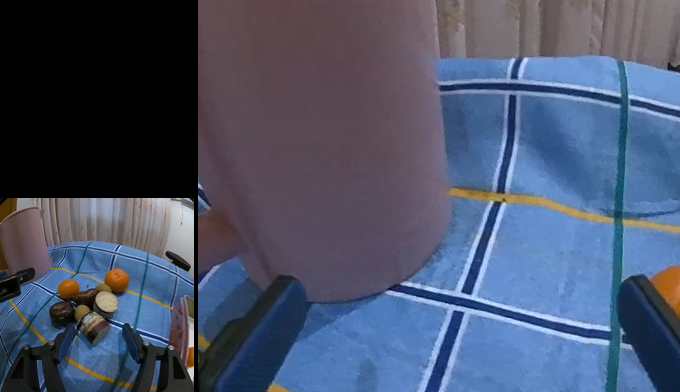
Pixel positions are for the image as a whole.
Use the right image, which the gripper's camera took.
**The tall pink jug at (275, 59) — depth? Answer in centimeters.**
~10.8 centimeters

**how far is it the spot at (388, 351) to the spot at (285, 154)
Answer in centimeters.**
~9.9 centimeters

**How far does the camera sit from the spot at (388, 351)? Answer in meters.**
~0.165 meters

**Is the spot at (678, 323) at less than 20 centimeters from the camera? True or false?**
True

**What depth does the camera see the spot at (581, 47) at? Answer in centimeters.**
~114.8 centimeters

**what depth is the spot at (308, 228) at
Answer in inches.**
~6.1 inches

